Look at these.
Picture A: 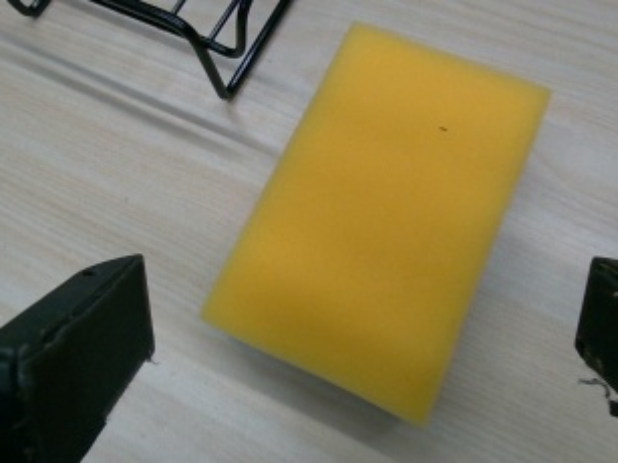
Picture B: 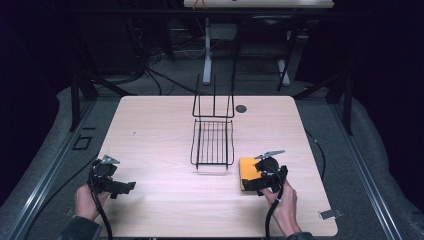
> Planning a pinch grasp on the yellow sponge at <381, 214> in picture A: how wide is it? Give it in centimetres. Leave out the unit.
7.3
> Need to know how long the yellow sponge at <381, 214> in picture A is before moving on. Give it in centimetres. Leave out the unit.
11.3
